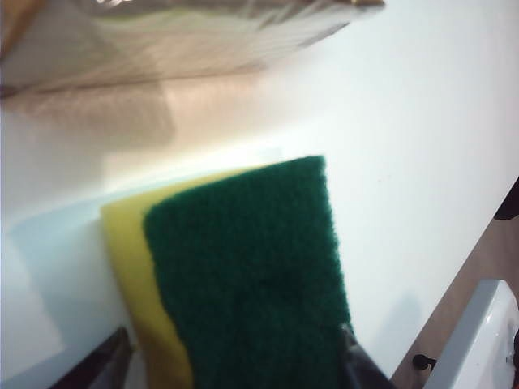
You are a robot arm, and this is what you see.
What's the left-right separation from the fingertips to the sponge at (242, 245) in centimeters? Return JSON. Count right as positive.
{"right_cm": 0.3}
